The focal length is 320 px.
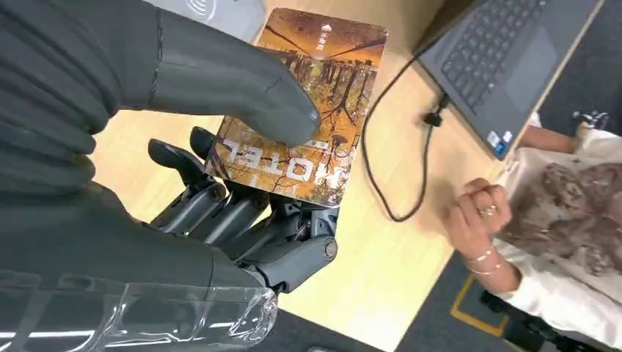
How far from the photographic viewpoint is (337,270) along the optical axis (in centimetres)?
42.4

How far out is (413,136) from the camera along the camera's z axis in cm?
43.8

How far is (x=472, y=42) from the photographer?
423 mm

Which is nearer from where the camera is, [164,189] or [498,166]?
[164,189]

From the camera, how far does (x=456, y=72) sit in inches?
16.65

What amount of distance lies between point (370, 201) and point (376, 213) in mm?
21

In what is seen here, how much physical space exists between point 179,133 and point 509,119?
47.7cm

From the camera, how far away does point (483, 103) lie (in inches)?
18.05

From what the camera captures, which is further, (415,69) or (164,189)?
(415,69)

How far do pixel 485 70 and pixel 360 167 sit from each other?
0.234 meters

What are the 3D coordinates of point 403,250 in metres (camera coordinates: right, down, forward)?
(0.138, 0.108, 0.477)

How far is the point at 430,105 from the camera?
43.9cm

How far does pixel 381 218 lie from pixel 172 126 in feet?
0.957

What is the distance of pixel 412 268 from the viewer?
19.46 inches

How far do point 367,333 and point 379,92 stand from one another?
35.1cm

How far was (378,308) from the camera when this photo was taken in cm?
47.8

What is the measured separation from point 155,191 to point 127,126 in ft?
0.206

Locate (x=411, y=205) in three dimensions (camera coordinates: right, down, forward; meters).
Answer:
(0.145, 0.040, 0.462)

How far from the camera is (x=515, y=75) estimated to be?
476 millimetres

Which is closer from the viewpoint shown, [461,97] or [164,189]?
[164,189]

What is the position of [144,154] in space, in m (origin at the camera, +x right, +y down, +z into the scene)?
(-0.152, -0.022, 0.286)
